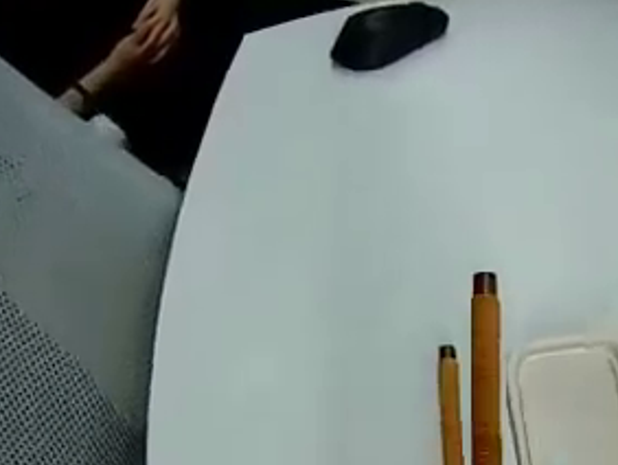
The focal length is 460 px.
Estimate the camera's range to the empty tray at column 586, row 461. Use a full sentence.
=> From the lens, the empty tray at column 586, row 461 is about 14.5 cm away.
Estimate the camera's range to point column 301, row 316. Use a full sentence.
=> From the lens, point column 301, row 316 is about 23.5 cm away.
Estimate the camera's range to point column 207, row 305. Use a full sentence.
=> From the lens, point column 207, row 305 is about 26.2 cm away.
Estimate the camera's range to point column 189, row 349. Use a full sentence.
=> From the lens, point column 189, row 349 is about 24.9 cm away.
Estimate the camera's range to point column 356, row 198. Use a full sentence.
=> From the lens, point column 356, row 198 is about 27.1 cm away.
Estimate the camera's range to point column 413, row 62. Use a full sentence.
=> From the lens, point column 413, row 62 is about 34.4 cm away.
